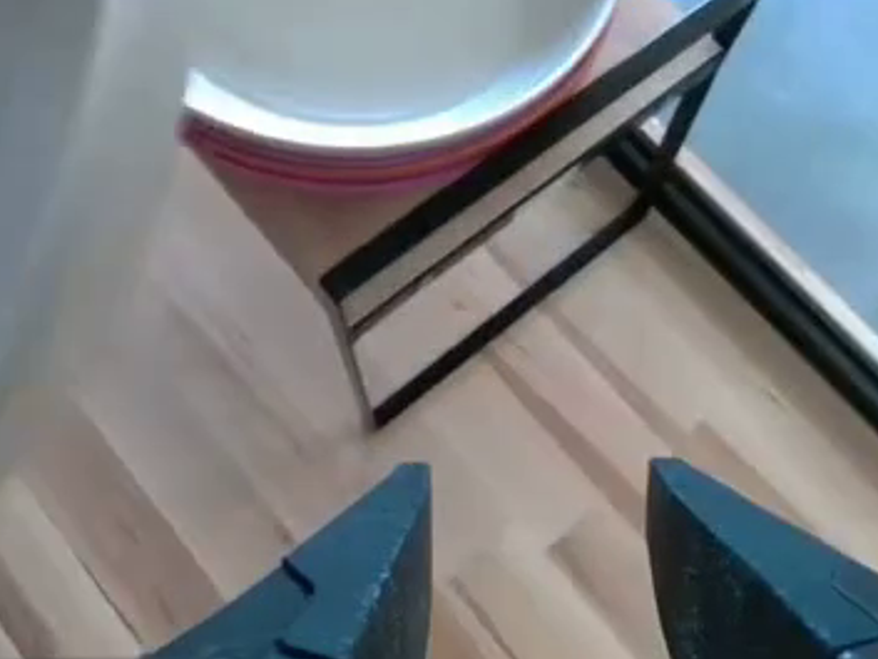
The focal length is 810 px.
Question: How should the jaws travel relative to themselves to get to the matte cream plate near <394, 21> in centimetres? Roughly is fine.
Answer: The TCP reaches the matte cream plate near <394, 21> after a tool-frame translation of 4 centimetres left, 7 centimetres up and 22 centimetres forward.

